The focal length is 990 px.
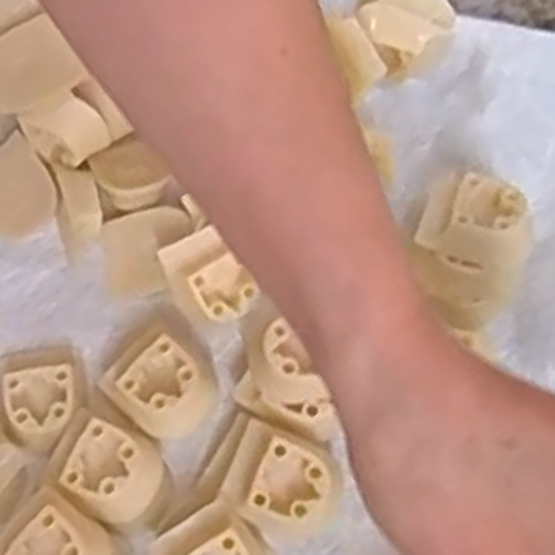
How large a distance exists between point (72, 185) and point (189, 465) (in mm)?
135

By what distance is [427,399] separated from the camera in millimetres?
254

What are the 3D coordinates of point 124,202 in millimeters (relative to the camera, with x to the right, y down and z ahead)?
(-72, -35, 454)

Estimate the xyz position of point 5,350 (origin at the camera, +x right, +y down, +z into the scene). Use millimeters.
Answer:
(-125, 34, 445)

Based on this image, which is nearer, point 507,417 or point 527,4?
point 507,417

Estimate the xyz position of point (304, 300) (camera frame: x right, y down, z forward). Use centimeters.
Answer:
(0.7, 0.6, 26.8)

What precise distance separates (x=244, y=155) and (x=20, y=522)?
7.68 inches

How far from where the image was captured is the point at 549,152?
47.1 centimetres

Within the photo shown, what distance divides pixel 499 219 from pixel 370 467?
0.19 meters

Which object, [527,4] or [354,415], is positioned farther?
[527,4]

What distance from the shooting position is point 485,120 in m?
0.48

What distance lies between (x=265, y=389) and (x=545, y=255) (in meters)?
0.14

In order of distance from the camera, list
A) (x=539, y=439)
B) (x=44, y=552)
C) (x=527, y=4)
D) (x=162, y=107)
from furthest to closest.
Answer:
1. (x=527, y=4)
2. (x=44, y=552)
3. (x=162, y=107)
4. (x=539, y=439)

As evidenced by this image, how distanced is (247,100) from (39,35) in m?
0.20

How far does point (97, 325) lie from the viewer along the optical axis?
0.45 m

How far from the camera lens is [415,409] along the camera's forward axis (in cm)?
25.5

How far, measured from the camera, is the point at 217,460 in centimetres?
42.9

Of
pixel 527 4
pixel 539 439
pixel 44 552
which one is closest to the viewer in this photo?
pixel 539 439

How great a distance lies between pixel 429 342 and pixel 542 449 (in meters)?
0.04

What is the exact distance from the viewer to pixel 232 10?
26.4 centimetres

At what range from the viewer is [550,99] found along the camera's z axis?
473 mm

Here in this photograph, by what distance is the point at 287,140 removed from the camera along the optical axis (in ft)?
0.86
